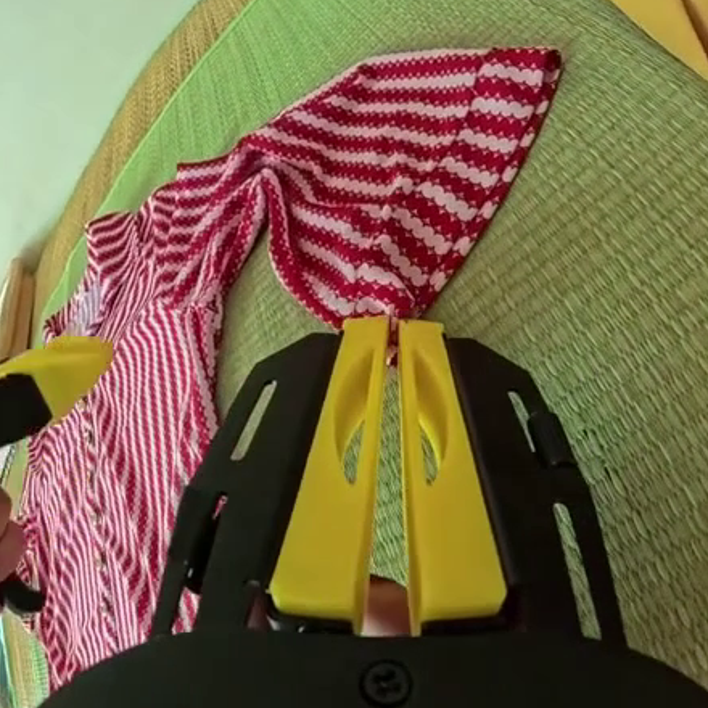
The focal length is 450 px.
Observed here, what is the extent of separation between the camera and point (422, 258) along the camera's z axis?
20.8 cm

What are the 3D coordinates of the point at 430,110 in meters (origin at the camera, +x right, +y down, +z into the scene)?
(0.041, -0.133, 0.223)

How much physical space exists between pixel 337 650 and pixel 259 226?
0.970ft

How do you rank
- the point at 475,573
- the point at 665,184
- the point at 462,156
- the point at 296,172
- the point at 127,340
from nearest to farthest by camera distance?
the point at 475,573, the point at 665,184, the point at 462,156, the point at 296,172, the point at 127,340

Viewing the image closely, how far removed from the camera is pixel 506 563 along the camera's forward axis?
0.064m

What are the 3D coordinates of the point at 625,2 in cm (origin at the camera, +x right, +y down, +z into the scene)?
(13.0, -17.1, 15.3)

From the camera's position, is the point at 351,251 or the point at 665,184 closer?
the point at 665,184

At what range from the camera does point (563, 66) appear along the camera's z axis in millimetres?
181

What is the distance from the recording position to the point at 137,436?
1.232 ft

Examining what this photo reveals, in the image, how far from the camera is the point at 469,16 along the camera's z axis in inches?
9.22

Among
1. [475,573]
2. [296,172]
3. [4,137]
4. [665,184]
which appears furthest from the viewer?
[4,137]

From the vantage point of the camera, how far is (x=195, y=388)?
315mm

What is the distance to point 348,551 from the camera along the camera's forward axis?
68 millimetres

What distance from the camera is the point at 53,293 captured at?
726 millimetres

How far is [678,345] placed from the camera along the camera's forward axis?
0.134 metres

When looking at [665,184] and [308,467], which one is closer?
[308,467]

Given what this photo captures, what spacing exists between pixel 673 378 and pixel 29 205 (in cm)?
113.3

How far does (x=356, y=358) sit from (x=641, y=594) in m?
0.128

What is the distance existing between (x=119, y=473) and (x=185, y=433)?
0.461ft

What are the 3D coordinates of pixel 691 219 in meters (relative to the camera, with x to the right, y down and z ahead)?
(0.127, -0.050, 0.136)

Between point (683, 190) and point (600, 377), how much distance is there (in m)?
0.082

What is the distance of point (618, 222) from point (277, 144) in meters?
0.232
